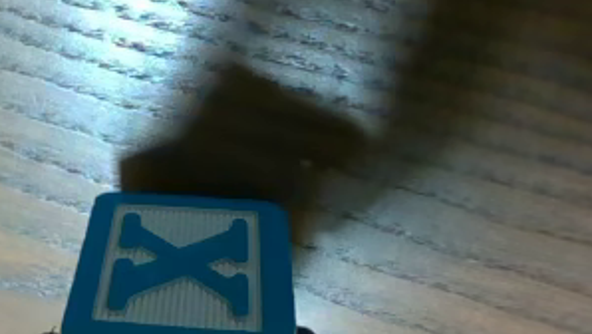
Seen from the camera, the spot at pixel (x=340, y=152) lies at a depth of 96 mm.
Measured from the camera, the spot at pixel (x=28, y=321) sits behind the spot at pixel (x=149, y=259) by 44 mm.
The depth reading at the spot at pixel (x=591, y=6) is 79 mm.
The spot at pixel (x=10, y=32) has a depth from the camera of 89 mm.
